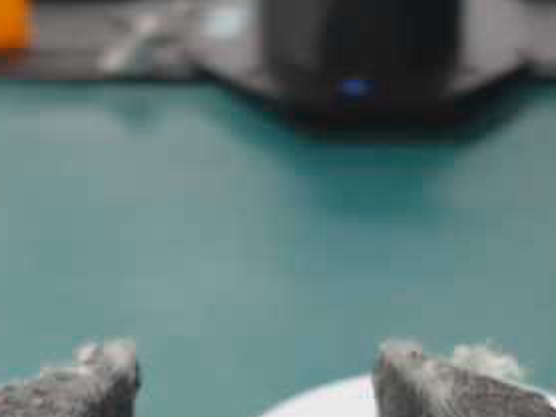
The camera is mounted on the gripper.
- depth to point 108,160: 73.7 centimetres
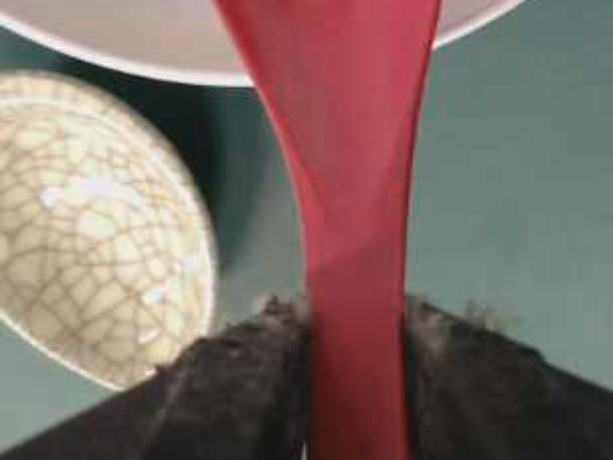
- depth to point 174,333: 31.9 centimetres
